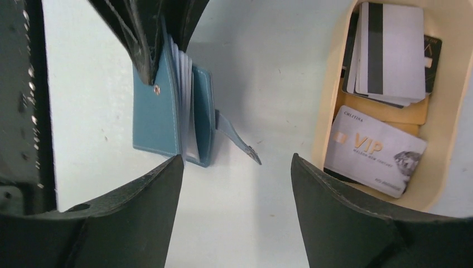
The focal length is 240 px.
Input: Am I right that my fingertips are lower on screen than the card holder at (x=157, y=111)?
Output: Yes.
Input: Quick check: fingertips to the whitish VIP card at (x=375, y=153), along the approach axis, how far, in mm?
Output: 39 millimeters forward.
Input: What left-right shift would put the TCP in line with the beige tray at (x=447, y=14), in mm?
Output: 175 millimeters to the right, more or less.
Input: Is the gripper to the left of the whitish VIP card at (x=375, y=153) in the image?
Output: Yes.
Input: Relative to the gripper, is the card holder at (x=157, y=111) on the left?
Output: Yes.
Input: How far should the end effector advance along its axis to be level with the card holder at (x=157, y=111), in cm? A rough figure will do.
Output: It's 5 centimeters.
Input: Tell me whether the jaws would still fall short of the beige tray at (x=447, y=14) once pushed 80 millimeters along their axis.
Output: Yes.
